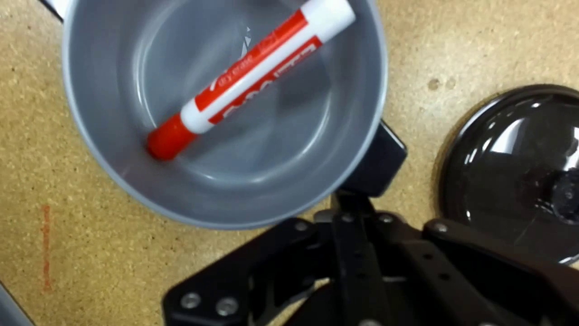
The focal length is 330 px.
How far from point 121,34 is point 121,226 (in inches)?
4.27

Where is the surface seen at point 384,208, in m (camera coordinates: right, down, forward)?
(0.059, 0.027, 0.206)

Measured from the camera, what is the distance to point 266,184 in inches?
7.36

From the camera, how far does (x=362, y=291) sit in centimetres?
8.0

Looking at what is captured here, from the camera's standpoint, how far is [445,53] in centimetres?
19.3

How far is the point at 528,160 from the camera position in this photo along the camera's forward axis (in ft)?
0.63

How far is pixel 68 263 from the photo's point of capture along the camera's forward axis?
199 millimetres

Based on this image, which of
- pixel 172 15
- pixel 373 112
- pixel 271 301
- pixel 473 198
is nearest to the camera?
pixel 271 301

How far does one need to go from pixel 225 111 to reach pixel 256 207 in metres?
0.05

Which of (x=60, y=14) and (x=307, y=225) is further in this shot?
(x=60, y=14)

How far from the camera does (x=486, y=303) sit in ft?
0.25

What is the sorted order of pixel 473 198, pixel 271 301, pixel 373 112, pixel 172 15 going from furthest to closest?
pixel 473 198, pixel 172 15, pixel 373 112, pixel 271 301

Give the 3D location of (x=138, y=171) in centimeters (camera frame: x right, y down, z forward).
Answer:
(-7.2, 0.3, 15.8)

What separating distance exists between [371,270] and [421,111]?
135 mm

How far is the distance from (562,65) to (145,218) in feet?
0.88

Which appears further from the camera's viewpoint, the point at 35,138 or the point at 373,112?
the point at 35,138

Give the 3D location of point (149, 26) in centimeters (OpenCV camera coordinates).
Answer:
(-7.1, -7.0, 16.8)

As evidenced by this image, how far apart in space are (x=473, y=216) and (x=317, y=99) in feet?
0.38

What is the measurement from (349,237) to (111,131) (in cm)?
12.2

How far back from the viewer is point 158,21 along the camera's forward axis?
6.69 inches

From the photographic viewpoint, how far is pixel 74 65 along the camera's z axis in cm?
13.3

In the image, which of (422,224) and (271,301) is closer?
(271,301)

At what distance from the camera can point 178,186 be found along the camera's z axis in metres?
0.17
